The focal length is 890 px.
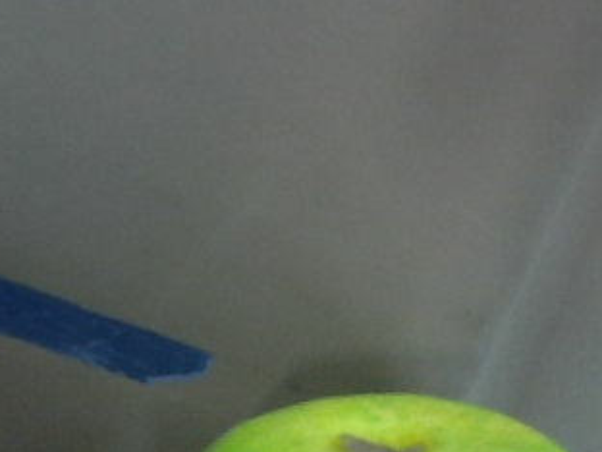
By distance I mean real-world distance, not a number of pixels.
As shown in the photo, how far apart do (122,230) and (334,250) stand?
4.0 centimetres

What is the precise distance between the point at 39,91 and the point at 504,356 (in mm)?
101

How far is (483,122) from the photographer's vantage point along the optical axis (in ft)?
0.56

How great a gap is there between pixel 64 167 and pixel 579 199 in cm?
9.7

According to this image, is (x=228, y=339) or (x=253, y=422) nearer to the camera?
(x=253, y=422)

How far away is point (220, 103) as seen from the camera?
164 mm

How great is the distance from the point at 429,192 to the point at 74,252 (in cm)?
6.7

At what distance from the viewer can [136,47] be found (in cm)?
16.1

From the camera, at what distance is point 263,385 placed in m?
0.17

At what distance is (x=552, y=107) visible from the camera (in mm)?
171

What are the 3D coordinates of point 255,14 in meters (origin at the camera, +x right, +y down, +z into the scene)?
(-0.008, -0.038, 0.162)

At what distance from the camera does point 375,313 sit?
0.564 ft

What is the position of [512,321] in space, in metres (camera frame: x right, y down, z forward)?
(0.042, 0.019, 0.175)

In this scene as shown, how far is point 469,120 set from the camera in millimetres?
169

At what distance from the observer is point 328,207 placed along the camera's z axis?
6.63 inches

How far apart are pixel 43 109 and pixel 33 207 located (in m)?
0.02

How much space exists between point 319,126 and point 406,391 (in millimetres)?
54

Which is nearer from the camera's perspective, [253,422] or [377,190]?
[253,422]

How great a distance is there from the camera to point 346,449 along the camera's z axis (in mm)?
127

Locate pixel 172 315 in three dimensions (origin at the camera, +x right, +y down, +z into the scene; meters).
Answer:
(-0.024, 0.017, 0.167)
